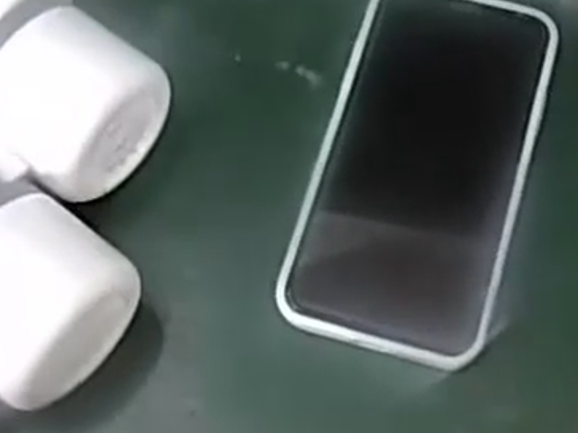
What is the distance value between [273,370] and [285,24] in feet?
0.46

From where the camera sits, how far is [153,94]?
0.40 metres

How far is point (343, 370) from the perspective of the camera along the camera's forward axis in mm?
386

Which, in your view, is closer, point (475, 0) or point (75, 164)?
point (75, 164)

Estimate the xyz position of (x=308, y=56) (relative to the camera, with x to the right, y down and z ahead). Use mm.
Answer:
(8, -63, 439)

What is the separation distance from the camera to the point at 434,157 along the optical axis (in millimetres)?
410

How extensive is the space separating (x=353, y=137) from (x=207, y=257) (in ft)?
0.23

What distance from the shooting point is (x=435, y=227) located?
15.77 inches

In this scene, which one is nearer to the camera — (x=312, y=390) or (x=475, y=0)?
(x=312, y=390)

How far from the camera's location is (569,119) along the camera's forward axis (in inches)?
16.57

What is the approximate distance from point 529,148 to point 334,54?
0.277 feet

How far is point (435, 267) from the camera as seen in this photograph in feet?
1.30

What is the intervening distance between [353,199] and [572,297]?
8.4cm

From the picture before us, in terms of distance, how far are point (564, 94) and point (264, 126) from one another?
4.53 inches

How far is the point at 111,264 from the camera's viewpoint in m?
0.37

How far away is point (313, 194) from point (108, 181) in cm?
7.4

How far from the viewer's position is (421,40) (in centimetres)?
42.7

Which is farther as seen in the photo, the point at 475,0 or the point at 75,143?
the point at 475,0

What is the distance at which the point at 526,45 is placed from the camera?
0.42 meters

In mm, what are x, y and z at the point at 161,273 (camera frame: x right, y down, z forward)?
(-45, 20, 403)

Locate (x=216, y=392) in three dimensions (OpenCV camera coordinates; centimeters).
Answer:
(-2.4, 5.8, 38.4)
